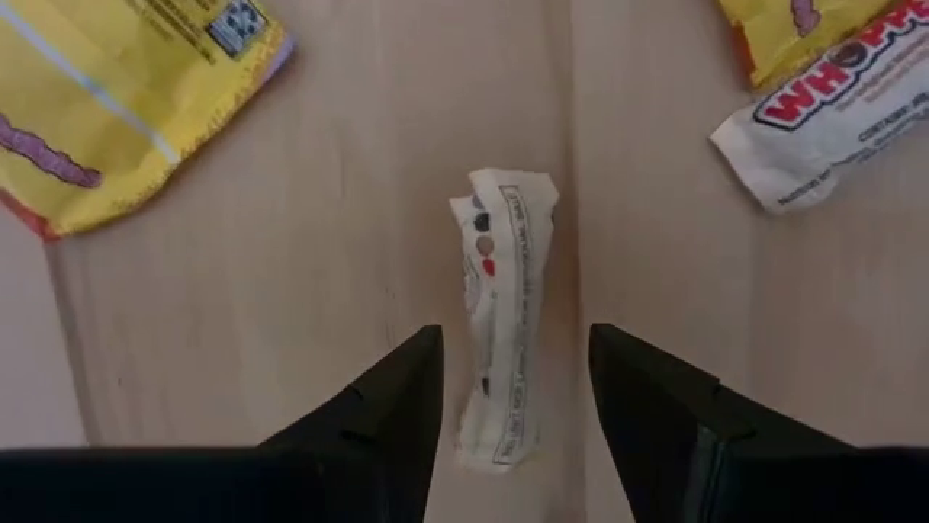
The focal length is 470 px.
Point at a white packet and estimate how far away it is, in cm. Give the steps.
Position in the image: (828, 100)
Opposite edges: (814, 63), (875, 155)
Size in pixels = sqrt((875 - 814)^2 + (155 - 63)^2) = 110 px
Physical size ≈ 2.6 cm
Depth = focal length * physical size / size in pixels = 470 * 2.6 / 110 = 11.1 cm
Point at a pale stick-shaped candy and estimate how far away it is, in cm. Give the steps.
Position in the image: (500, 314)
Opposite edges: (480, 470), (507, 170)
Size in pixels = sqrt((507 - 480)^2 + (470 - 170)^2) = 301 px
Physical size ≈ 7.5 cm
Depth = focal length * physical size / size in pixels = 470 * 7.5 / 301 = 11.7 cm
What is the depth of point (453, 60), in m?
0.115
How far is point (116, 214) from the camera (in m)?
0.115
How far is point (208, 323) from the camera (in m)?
0.124
